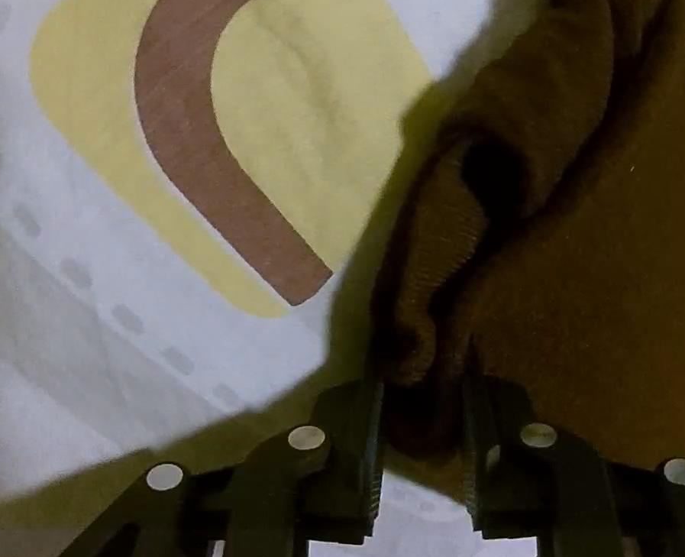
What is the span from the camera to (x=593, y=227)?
0.450ft

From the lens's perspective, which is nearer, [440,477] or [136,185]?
[136,185]

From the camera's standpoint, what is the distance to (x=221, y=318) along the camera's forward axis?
0.296 ft

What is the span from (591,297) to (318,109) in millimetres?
111

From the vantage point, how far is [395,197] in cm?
10.9

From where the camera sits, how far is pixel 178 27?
0.245ft

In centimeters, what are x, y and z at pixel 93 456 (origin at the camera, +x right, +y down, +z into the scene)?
(-5.0, 3.6, 7.8)

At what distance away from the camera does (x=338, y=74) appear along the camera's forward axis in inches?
3.72

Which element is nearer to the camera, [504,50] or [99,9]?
[99,9]

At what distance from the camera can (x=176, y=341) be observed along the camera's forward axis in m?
0.086

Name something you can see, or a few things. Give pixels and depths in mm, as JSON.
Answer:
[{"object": "brown ribbed knit garment", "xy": [576, 205], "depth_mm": 109}]

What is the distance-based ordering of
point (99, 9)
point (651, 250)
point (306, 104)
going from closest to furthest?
point (99, 9)
point (306, 104)
point (651, 250)

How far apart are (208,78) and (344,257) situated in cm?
4.8

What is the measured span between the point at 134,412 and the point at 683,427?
31.6 centimetres

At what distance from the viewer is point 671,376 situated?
0.206 m

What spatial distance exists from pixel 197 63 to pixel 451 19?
0.068 meters

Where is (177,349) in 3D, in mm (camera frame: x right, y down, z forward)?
(-32, 14, 86)

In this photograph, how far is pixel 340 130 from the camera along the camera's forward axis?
9.8 centimetres
